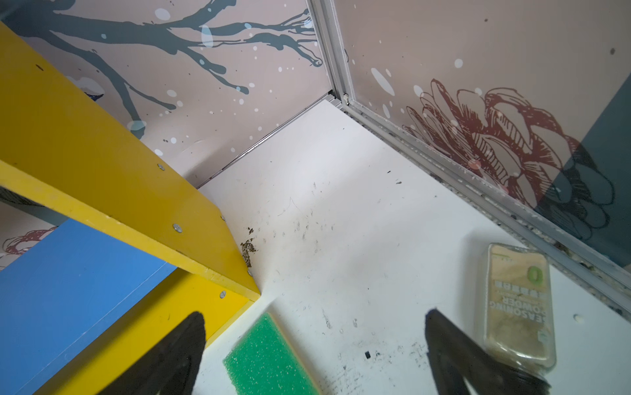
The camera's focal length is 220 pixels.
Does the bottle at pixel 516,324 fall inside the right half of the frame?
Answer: yes
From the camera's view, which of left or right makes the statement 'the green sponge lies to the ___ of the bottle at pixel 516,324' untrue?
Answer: right
